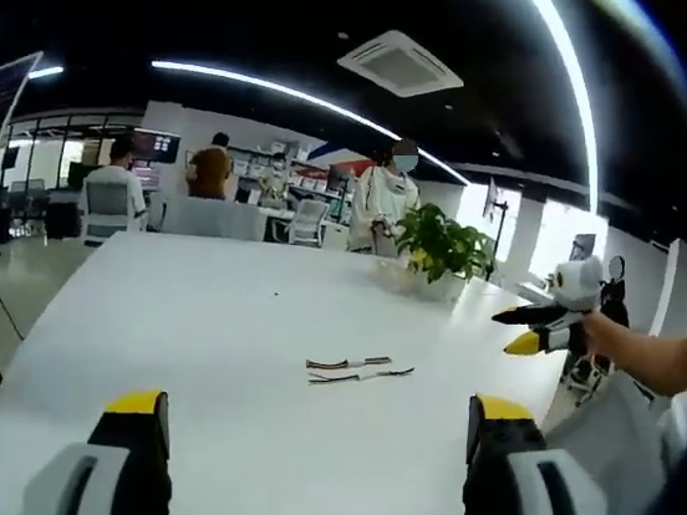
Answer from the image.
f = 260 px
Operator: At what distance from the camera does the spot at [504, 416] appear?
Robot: Depth: 81mm.
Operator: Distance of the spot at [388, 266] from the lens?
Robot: It's about 952mm away.
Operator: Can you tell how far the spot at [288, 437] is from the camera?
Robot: Approximately 223mm.
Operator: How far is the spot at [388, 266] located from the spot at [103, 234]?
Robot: roughly 2137mm
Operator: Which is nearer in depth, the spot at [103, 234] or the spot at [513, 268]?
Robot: The spot at [103, 234] sits closer.
